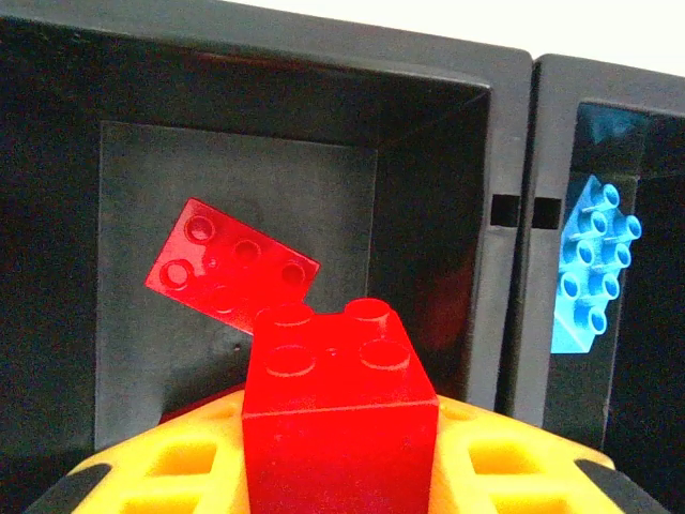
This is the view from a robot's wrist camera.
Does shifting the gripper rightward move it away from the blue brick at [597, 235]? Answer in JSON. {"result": false}
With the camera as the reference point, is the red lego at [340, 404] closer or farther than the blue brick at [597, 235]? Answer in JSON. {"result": "closer"}
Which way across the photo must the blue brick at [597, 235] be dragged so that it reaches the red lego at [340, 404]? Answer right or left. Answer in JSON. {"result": "left"}
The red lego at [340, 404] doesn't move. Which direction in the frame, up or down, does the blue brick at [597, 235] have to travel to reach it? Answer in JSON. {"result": "down"}
